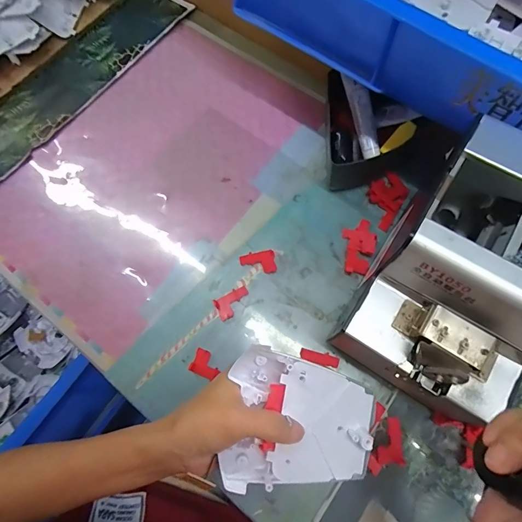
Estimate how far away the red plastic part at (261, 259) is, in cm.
35.9
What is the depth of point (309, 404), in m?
0.246
